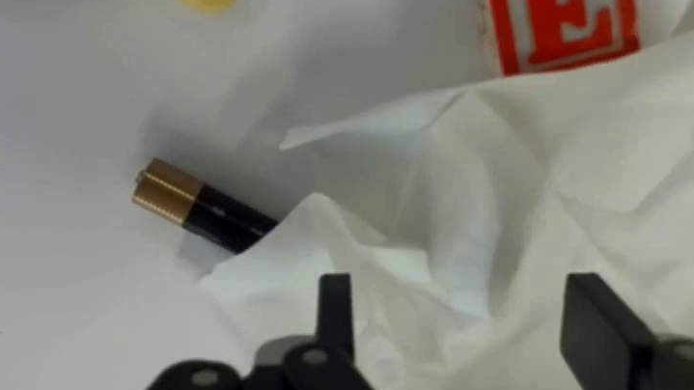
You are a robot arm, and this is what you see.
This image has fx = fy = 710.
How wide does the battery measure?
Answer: approx. 0.5 inches
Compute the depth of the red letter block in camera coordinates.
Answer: approx. 5.9 inches
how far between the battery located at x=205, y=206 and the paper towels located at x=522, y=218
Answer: approx. 3.3 inches
